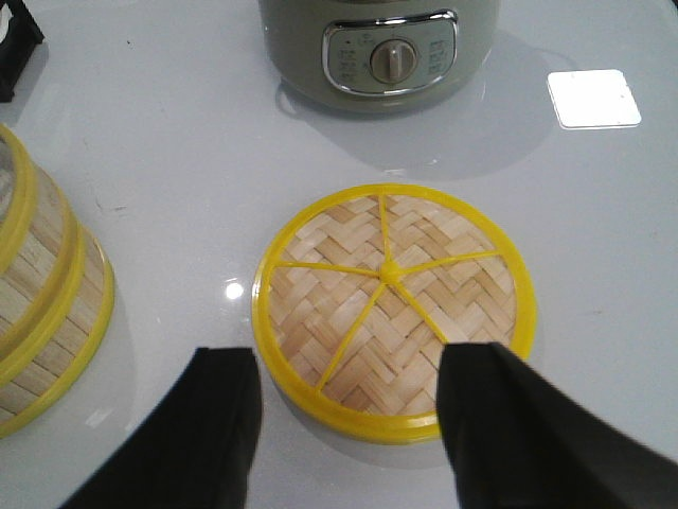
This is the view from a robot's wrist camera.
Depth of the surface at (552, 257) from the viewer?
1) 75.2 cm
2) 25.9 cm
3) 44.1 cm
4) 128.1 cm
3
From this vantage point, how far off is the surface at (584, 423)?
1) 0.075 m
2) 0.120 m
1
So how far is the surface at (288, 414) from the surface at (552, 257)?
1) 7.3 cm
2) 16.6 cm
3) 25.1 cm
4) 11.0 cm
3
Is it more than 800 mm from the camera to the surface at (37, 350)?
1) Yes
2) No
2
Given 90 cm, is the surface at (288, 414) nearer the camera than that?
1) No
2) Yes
2
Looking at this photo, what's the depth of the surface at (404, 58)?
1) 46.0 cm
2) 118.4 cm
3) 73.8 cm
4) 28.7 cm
1
